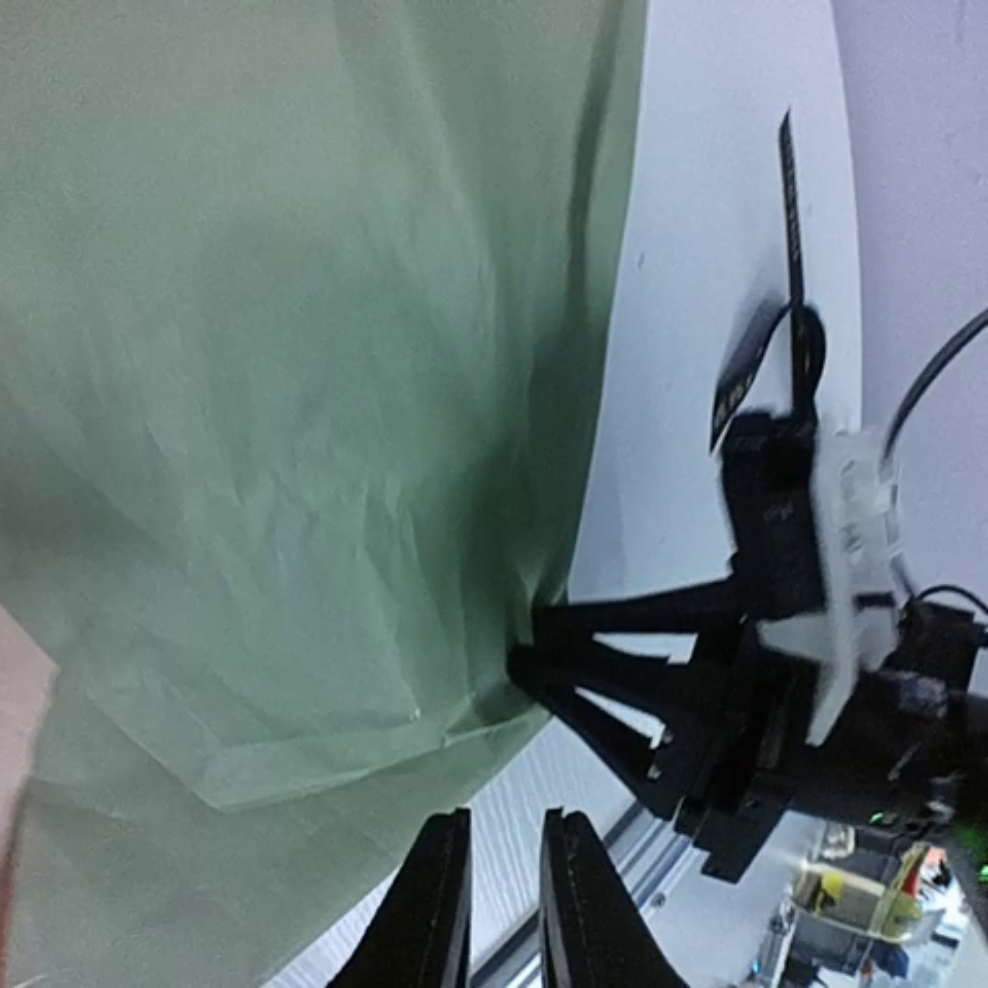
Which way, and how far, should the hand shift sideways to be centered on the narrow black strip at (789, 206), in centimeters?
It's 17.5 centimeters to the right.
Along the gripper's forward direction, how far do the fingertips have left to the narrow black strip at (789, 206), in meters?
Something like 0.383 meters.
